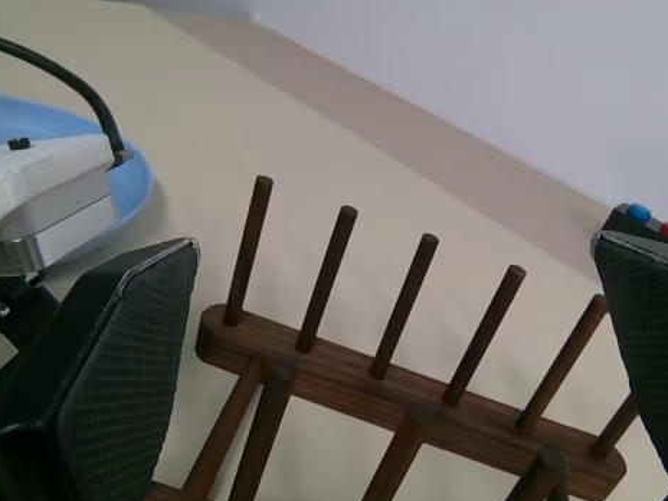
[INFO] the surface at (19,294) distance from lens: 17 centimeters
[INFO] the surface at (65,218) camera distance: 15 centimeters
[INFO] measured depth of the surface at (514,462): 25 centimeters
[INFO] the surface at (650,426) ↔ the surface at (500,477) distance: 18 centimeters
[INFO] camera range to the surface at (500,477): 25 centimeters
